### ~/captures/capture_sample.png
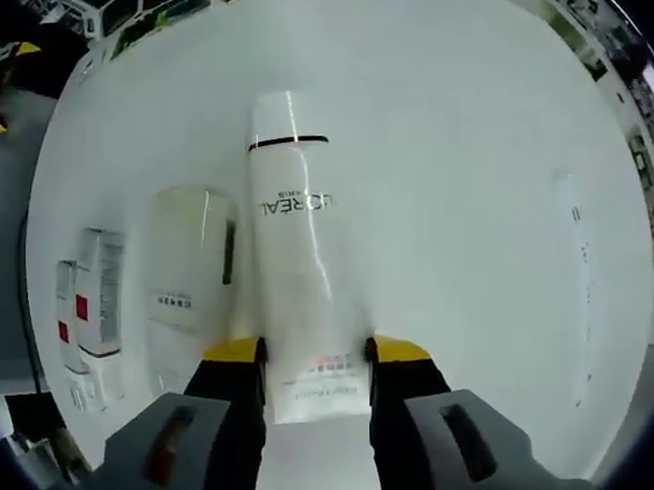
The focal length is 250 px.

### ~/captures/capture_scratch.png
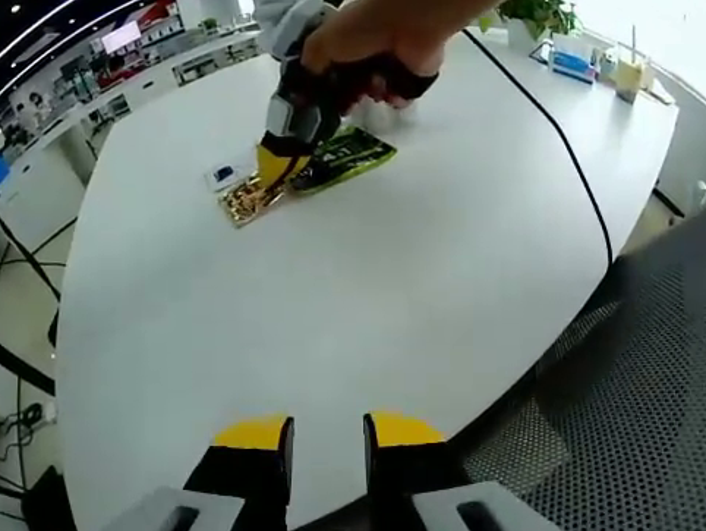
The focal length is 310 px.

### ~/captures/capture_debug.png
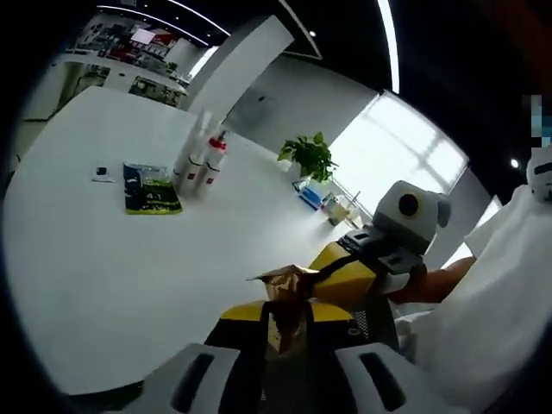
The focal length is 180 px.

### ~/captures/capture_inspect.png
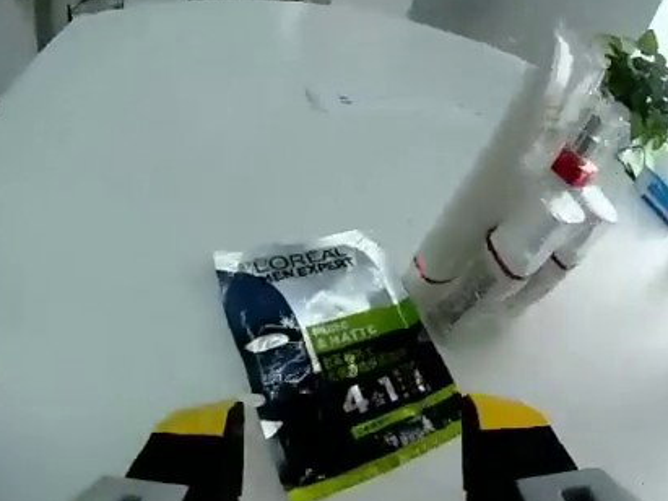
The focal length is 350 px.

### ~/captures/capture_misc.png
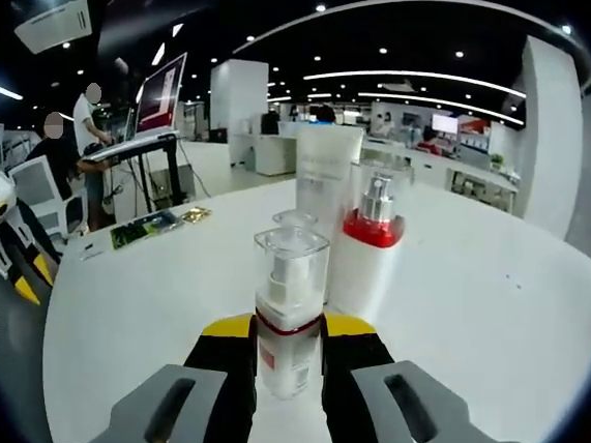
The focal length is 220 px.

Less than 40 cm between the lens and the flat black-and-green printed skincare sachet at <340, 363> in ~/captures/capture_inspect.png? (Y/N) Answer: Y
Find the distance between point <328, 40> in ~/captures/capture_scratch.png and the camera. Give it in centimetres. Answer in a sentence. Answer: Relative to the camera, point <328, 40> in ~/captures/capture_scratch.png sits at a depth of 17.6 cm.
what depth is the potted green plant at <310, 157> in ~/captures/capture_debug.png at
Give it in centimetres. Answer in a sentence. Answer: The distance from the camera to the potted green plant at <310, 157> in ~/captures/capture_debug.png is 113.2 cm.
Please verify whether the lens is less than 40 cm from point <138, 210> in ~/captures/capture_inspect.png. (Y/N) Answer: Y
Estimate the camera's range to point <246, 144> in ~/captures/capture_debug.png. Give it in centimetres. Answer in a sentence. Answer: The photo places point <246, 144> in ~/captures/capture_debug.png at a depth of 116.9 cm.
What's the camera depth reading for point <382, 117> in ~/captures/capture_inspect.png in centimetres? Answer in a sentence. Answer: In camera coordinates, point <382, 117> in ~/captures/capture_inspect.png has a depth of 37.5 cm.
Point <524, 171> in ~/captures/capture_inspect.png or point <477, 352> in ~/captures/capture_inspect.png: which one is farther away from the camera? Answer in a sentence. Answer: Of the two, point <524, 171> in ~/captures/capture_inspect.png and point <477, 352> in ~/captures/capture_inspect.png, the farther is point <477, 352> in ~/captures/capture_inspect.png.
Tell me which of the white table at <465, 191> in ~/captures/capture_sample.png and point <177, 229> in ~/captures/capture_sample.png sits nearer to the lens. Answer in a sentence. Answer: Of the two, the white table at <465, 191> in ~/captures/capture_sample.png and point <177, 229> in ~/captures/capture_sample.png, the one nearest the camera is point <177, 229> in ~/captures/capture_sample.png.
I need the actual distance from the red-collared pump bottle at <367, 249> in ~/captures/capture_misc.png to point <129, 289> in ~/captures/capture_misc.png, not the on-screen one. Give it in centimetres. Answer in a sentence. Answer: The straight-line distance between the red-collared pump bottle at <367, 249> in ~/captures/capture_misc.png and point <129, 289> in ~/captures/capture_misc.png is 29.5 cm.
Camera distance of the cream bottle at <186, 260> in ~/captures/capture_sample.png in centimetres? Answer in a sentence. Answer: The distance from the camera to the cream bottle at <186, 260> in ~/captures/capture_sample.png is 9.4 cm.
